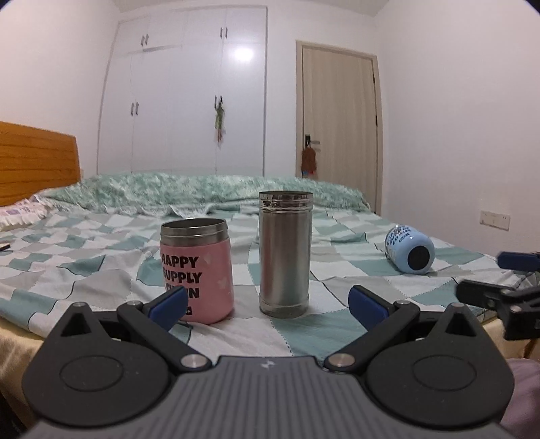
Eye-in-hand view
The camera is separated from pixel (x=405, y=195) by 211cm.
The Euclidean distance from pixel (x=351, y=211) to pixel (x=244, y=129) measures 152cm.
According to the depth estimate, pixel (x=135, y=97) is 206cm from the camera.
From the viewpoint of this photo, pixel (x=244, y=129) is 224cm away.
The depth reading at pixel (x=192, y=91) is 212cm.
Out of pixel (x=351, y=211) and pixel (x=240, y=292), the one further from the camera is pixel (x=351, y=211).
